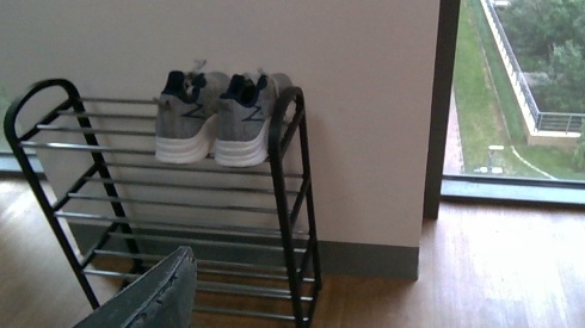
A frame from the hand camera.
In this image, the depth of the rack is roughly 94 centimetres.
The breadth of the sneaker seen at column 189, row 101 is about 9 centimetres.
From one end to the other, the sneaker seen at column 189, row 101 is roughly 14 centimetres.
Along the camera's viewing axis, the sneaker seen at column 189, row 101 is 72 centimetres out.
